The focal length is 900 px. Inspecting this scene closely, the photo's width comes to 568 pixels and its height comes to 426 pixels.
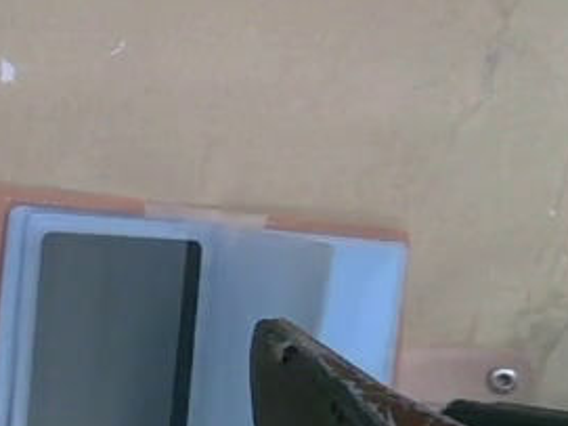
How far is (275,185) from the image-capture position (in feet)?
1.027

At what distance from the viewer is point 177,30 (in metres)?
0.290

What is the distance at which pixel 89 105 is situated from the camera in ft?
0.902

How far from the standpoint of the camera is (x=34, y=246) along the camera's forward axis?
25.8cm

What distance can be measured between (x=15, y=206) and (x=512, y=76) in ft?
0.662

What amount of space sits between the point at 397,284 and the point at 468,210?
4.9cm

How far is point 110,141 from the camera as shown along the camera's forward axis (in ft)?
0.916

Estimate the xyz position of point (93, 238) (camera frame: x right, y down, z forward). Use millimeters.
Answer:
(-58, 8, 267)

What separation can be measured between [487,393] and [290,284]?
10.8 cm

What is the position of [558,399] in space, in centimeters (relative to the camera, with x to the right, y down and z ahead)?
(10.4, 7.3, 38.9)

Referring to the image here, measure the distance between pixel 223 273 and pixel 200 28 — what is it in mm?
80

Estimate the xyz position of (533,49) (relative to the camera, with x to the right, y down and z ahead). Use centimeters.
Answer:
(9.2, -6.3, 37.3)

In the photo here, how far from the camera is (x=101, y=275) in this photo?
269 mm

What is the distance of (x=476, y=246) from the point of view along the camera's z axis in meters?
0.363

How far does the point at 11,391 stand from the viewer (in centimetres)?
25.9

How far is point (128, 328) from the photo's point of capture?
0.903ft

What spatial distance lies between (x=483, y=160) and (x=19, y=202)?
7.14 inches
